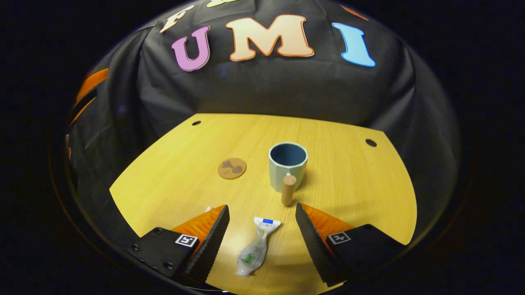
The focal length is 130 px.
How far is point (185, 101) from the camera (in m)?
0.704
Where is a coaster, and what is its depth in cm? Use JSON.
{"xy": [231, 167], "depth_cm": 36.0}
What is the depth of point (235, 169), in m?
0.357
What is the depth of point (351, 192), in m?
0.263
